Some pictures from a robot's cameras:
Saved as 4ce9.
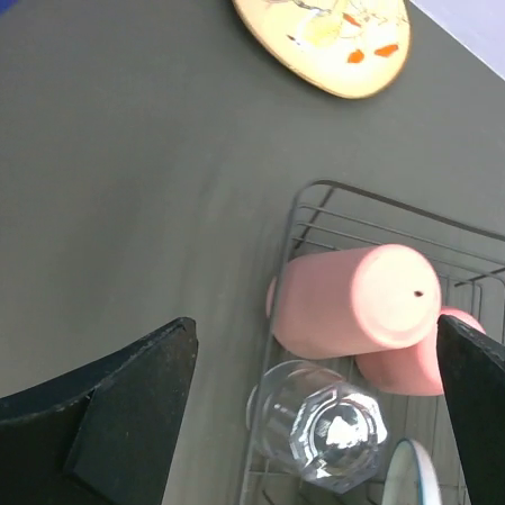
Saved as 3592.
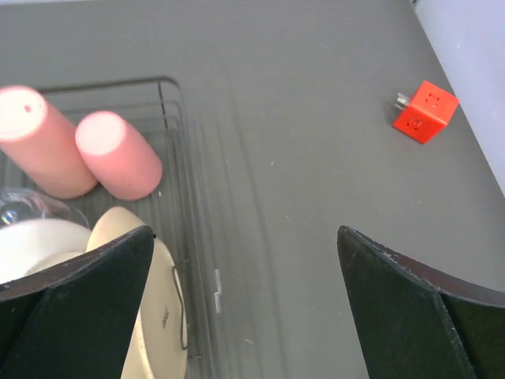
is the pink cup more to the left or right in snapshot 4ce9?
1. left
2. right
2. right
